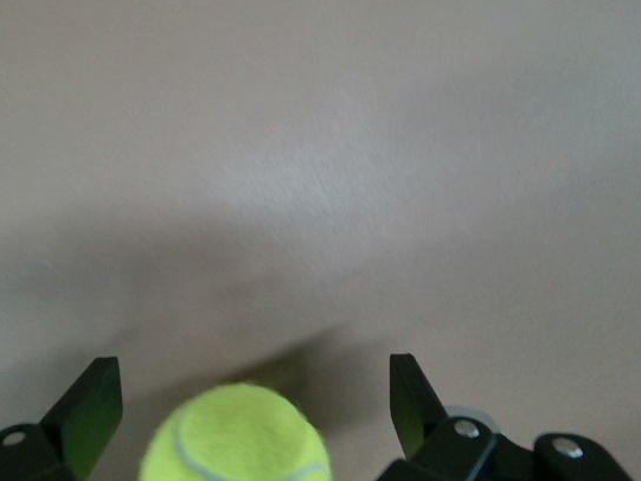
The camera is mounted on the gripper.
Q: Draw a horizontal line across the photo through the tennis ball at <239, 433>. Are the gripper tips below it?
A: No.
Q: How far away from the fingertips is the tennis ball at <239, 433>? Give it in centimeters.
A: The distance separating the tennis ball at <239, 433> from the fingertips is 2.2 cm.
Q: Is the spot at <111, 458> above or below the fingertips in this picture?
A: The spot at <111, 458> appears below the fingertips in the picture.
